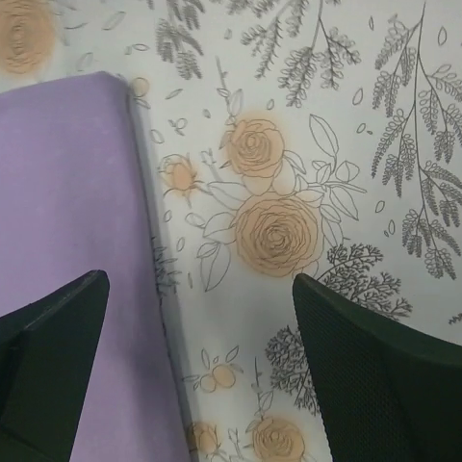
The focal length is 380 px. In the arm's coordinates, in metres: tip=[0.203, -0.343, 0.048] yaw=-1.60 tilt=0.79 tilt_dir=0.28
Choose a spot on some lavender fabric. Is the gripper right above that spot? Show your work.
Lavender fabric: pixel (23, 199)
Spot straight below the gripper: (221, 262)
Error right in the image ≈ -0.096 m
Error up in the image ≈ 0.029 m
Image right, in the arm's axes = (cos(yaw), sin(yaw)) = (cos(-1.60), sin(-1.60)) = (-0.029, -1.000)
Image up, in the arm's axes = (-sin(yaw), cos(yaw)) = (1.000, -0.029)
Move = error right × image right + error up × image up = -0.096 × (-0.029, -1.000) + 0.029 × (1.000, -0.029) = (0.032, 0.095) m
New position = tip + move = (0.203, -0.343) + (0.032, 0.095) = (0.235, -0.248) m
Length of the move = √(0.032² + 0.095²) = 0.100 m
Lined up (within 0.02 m)? 0.100 ≥ 0.02, so no
